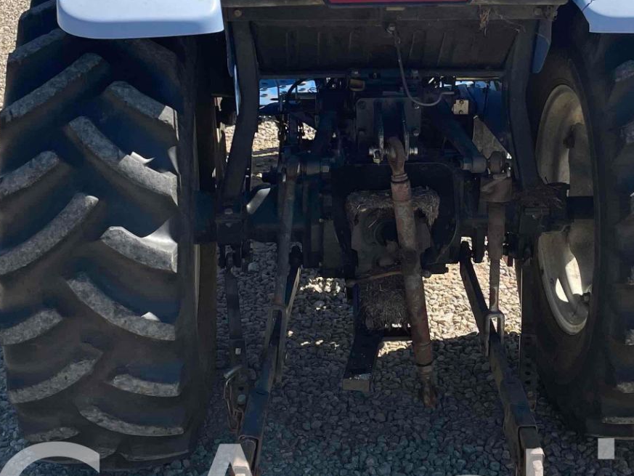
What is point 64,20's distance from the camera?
236 cm

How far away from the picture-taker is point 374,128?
289 centimetres

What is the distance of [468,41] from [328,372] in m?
1.21

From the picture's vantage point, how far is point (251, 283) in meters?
4.05

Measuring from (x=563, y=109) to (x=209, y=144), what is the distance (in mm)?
1071

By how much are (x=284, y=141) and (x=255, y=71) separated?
0.58 m

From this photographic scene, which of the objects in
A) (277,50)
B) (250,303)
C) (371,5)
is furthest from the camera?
(250,303)

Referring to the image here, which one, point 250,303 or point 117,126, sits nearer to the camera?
point 117,126

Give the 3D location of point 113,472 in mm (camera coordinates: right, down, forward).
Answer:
(-547, 629, 2894)

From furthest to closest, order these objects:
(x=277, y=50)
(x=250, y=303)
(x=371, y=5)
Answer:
(x=250, y=303), (x=277, y=50), (x=371, y=5)

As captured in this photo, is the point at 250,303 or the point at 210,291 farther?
the point at 250,303

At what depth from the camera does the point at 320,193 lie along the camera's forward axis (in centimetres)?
291

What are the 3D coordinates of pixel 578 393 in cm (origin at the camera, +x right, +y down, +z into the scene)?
(71, 42, 282)

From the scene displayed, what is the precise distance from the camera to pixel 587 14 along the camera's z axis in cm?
235

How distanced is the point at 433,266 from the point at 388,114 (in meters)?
0.45

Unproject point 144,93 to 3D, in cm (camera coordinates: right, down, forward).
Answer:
(-42, -35, 251)

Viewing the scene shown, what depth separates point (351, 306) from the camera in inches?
134

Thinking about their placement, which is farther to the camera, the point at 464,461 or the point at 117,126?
the point at 464,461

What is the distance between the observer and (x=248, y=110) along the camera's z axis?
2740 mm

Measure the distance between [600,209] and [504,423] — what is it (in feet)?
1.94

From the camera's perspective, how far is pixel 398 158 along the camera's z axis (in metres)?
2.59

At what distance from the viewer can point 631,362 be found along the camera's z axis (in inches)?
102

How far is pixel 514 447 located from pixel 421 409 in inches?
27.7
